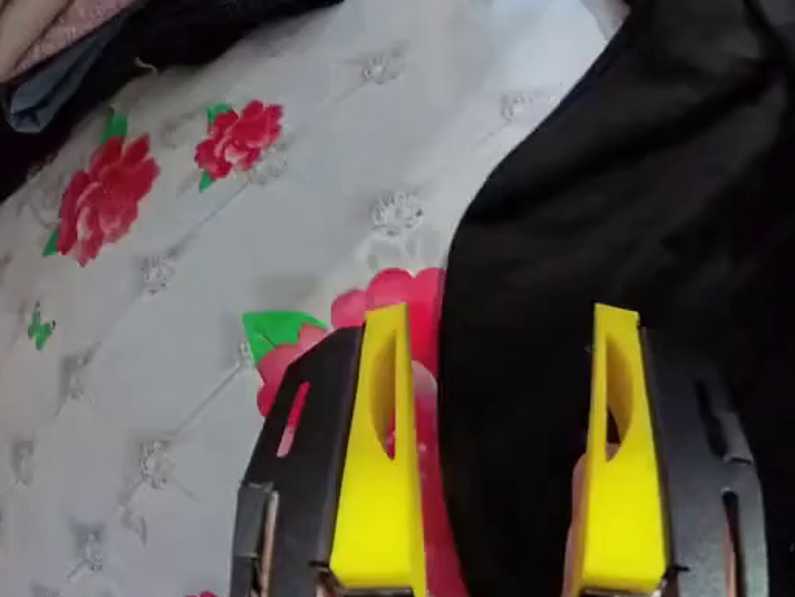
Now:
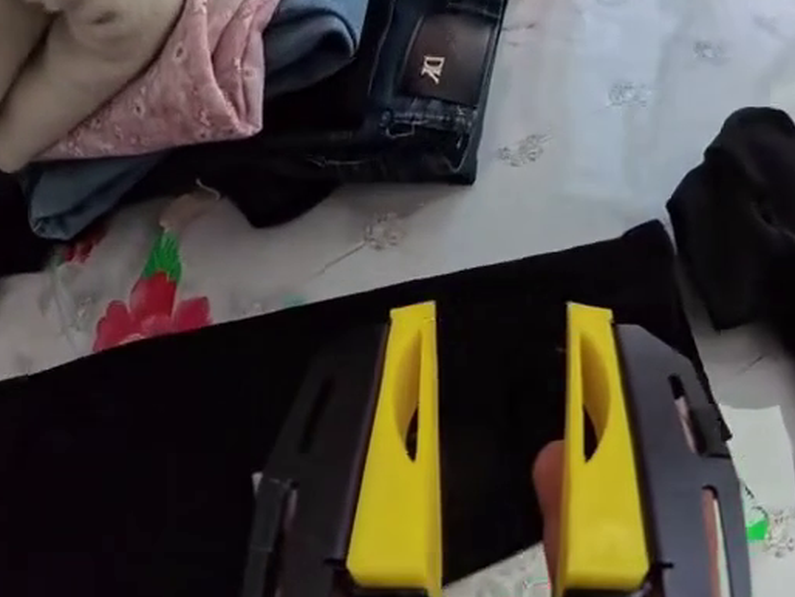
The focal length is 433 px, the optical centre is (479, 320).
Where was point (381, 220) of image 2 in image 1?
[277, 41]
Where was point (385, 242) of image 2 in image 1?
[281, 51]
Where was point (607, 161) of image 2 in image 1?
out of view
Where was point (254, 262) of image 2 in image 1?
[181, 101]
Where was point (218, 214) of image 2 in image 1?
[154, 86]
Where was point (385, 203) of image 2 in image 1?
[280, 31]
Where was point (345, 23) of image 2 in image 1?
out of view
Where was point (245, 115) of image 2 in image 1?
out of view
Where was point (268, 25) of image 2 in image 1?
out of view
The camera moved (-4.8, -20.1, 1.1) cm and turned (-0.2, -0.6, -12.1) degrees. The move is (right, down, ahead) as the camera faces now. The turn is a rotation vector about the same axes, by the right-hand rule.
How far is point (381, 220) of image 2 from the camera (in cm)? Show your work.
In image 1: (277, 41)
Lens distortion: too large to triangulate
Depth ~ 29.5 cm
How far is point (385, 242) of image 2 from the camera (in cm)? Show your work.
In image 1: (281, 51)
Lens distortion: too large to triangulate
Depth ~ 29.1 cm
